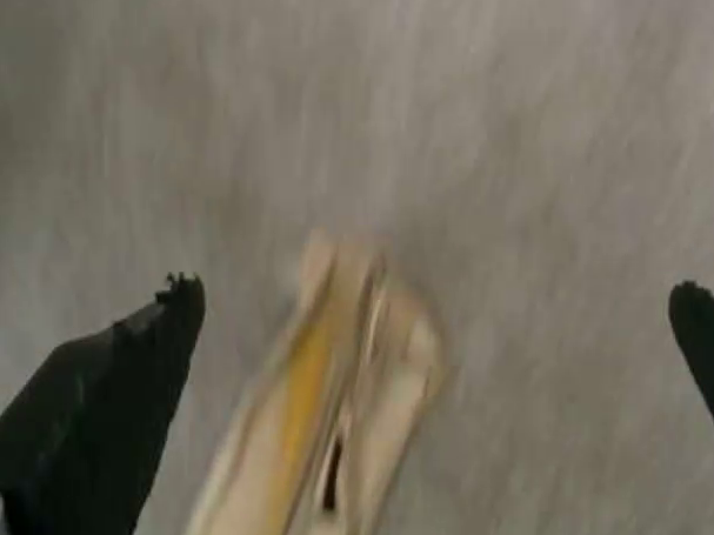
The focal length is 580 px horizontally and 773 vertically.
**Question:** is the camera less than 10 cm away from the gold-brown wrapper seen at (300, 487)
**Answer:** no

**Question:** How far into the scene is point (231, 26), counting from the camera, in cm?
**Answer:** 32.1 cm

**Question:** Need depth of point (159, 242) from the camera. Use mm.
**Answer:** 306 mm

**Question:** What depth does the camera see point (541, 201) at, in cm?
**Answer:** 27.2 cm

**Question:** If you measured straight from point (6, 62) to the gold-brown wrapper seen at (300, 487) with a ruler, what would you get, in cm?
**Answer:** 26.0 cm

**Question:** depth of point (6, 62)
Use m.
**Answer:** 0.344 m

